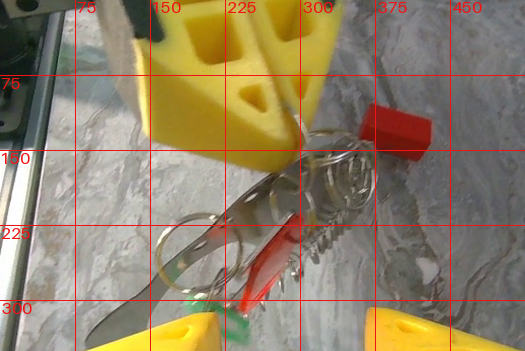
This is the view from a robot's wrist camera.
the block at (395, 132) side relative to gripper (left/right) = right
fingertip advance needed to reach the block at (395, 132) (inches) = 10.4
